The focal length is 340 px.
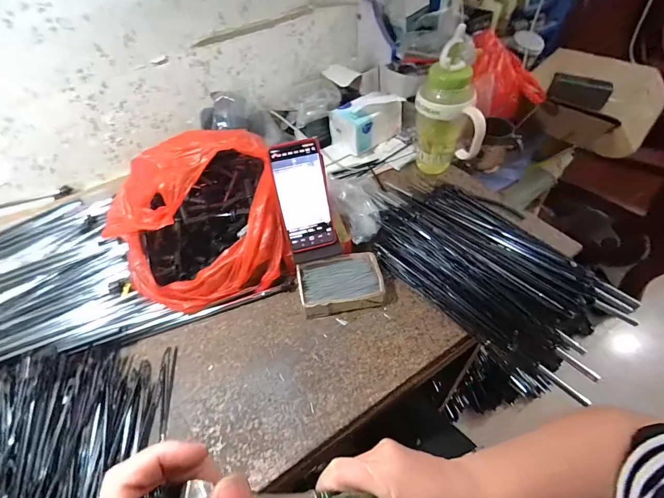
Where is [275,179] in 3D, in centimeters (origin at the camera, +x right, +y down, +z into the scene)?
(-8.4, -10.4, 49.9)

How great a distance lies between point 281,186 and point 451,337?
33.8 centimetres

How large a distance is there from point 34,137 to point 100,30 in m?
0.227

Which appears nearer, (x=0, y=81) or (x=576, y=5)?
(x=0, y=81)

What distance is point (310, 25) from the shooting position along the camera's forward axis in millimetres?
781

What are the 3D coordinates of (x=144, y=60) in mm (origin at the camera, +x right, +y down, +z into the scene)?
(-350, -353, 629)

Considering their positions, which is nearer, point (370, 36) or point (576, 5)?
point (370, 36)

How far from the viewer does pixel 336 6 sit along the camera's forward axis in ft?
2.561

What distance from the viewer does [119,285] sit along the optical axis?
1.827ft

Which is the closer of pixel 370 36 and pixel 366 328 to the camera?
pixel 366 328

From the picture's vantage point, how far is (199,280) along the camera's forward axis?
50.2 cm

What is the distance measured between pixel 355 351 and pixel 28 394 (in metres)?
0.416

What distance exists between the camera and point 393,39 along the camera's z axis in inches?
31.99

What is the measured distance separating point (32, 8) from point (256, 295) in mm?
549

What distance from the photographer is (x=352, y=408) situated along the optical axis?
44.3 cm

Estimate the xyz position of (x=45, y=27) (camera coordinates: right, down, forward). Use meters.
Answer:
(-0.450, -0.348, 0.528)

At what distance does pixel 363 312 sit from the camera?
21.00 inches

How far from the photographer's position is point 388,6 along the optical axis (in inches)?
32.81

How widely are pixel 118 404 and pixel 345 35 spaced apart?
898mm

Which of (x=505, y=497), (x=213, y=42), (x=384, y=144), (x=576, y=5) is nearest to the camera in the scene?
(x=505, y=497)

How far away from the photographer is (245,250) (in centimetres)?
51.2

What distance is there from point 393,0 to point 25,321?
39.49 inches

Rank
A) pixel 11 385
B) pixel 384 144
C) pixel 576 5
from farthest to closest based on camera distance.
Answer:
pixel 576 5 > pixel 384 144 > pixel 11 385
